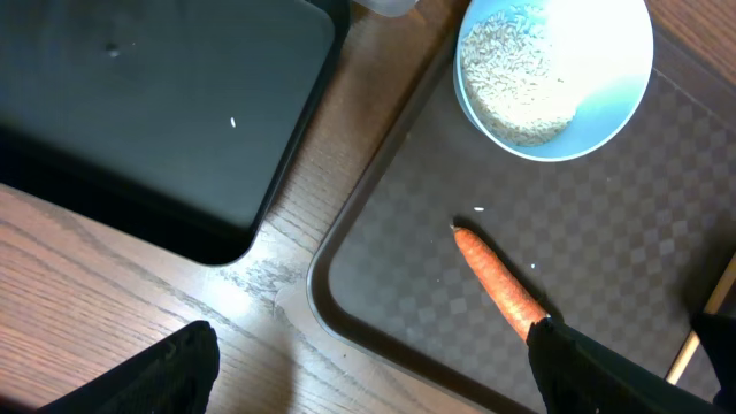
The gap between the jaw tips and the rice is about 0.211m.
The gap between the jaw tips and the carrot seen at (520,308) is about 0.206m.
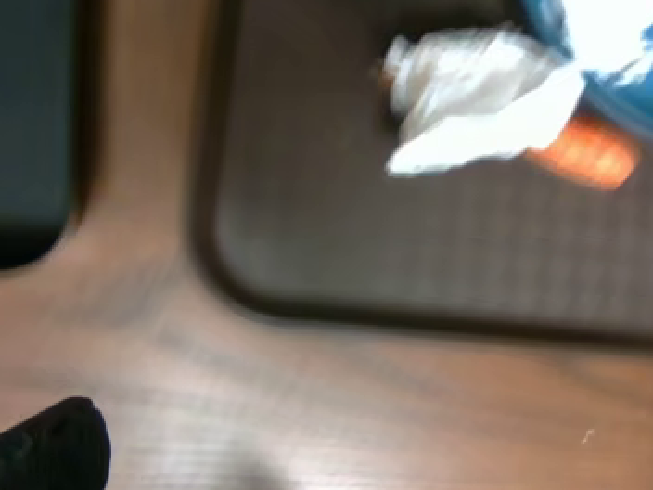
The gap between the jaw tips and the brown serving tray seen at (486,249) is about 0.214m.
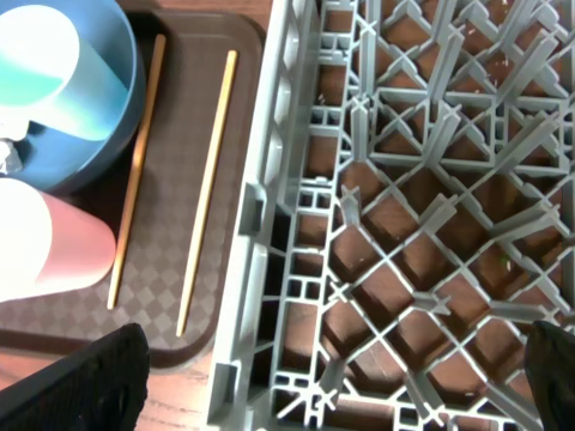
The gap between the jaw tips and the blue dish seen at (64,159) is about 0.338m.
